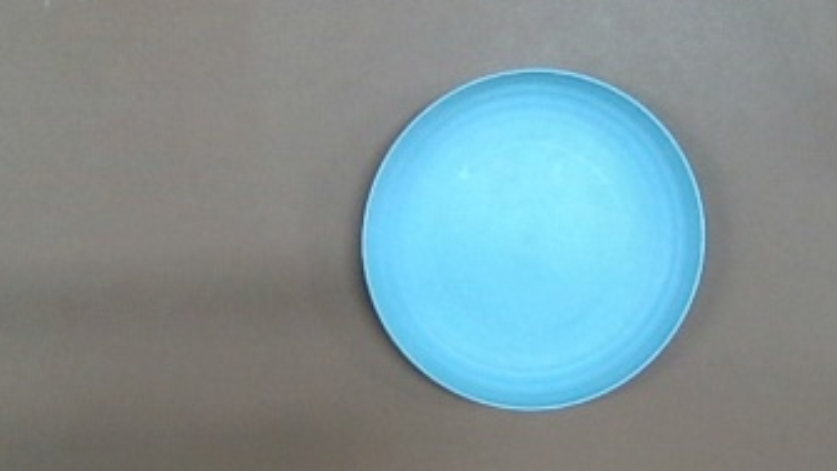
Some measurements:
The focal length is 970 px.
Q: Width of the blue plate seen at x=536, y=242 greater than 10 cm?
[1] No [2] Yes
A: [2] Yes
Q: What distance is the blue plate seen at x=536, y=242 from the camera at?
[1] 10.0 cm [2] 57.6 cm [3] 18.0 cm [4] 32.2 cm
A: [2] 57.6 cm
